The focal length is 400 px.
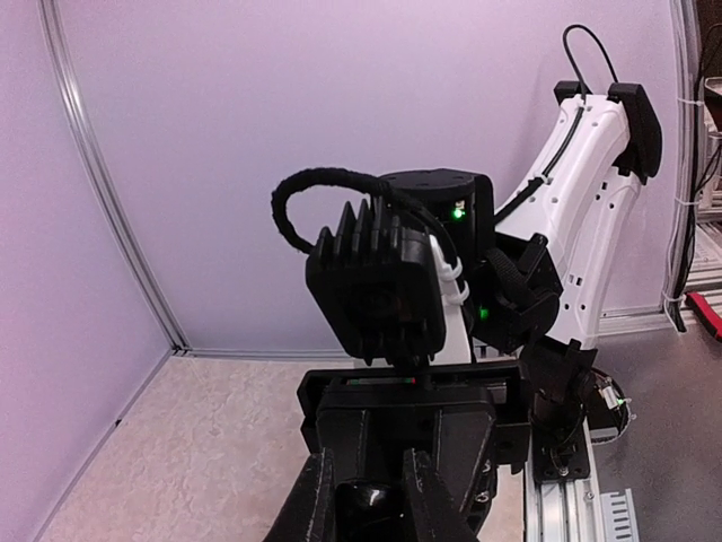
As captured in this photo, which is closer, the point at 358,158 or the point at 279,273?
the point at 358,158

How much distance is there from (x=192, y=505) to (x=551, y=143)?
0.618 metres

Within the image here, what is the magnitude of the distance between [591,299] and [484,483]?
11.67 inches

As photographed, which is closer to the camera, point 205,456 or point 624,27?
point 624,27

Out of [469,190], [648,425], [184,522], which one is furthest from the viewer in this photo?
[184,522]

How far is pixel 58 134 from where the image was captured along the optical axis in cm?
57.4

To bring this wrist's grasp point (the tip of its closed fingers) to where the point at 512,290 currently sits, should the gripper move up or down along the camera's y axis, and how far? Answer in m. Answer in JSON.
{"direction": "up", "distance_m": 0.039}

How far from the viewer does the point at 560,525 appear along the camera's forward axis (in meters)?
0.337

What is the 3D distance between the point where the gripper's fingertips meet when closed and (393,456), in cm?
6.1

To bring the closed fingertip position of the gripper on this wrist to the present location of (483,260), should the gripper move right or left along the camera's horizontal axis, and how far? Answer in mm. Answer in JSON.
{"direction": "right", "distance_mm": 72}

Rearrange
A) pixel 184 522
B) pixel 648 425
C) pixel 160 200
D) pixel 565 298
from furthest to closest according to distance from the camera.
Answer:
pixel 160 200 > pixel 184 522 > pixel 648 425 > pixel 565 298

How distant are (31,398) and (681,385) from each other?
3.364 feet

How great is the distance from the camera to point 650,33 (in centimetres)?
36.9

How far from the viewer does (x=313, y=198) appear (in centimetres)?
61.3

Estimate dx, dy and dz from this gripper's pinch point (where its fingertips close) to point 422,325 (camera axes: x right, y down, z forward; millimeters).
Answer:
(17, -34, 26)

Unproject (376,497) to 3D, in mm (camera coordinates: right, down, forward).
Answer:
(3, 54, 86)

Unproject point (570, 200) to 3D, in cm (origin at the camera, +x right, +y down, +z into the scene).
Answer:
(16.1, -5.5, 27.7)

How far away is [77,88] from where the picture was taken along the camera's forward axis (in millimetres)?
586

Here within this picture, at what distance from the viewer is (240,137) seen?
586mm

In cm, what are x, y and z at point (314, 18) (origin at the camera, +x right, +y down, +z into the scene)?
(-6.6, -34.8, 47.1)

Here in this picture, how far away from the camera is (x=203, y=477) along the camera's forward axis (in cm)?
50.6

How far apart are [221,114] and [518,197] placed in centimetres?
48.3

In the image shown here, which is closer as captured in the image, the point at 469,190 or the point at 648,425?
the point at 469,190

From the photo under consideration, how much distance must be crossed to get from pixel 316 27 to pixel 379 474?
1.769 ft

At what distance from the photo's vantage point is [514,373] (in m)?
0.153

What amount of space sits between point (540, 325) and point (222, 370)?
2.073 feet

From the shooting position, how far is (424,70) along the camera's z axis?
1.579 ft
